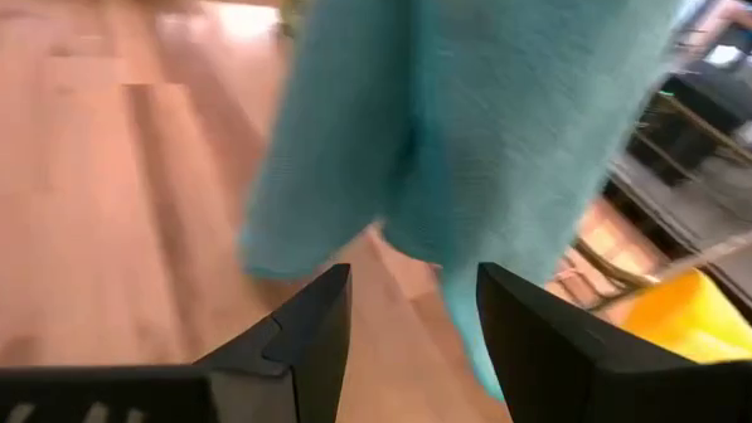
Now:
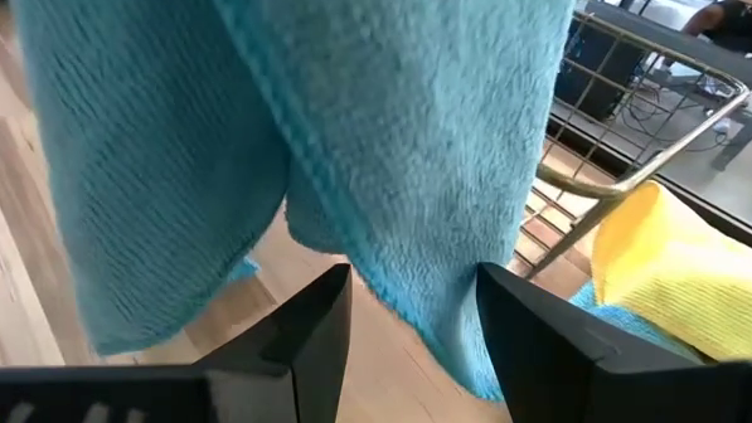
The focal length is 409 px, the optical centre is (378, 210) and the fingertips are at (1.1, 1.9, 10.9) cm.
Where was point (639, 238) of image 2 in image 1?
[668, 321]
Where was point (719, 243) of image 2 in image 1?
[750, 343]
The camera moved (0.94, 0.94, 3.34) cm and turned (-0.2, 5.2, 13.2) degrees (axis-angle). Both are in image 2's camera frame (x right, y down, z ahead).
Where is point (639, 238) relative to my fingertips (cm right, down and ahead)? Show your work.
Match in image 1: (668, 321)
Lens distortion: small, but the point shifts too little to triangulate reliably
Estimated depth ≈ 26.0 cm
Right of the camera ≈ 16.8 cm
Down from the camera ≈ 1.8 cm
From the fingertips = (right, down, depth) − fingertips = (16.8, 1.8, 26.0) − (1.1, 1.9, 10.9) = (15.7, -0.1, 15.1) cm
Would the fingertips close on that exact spot? no
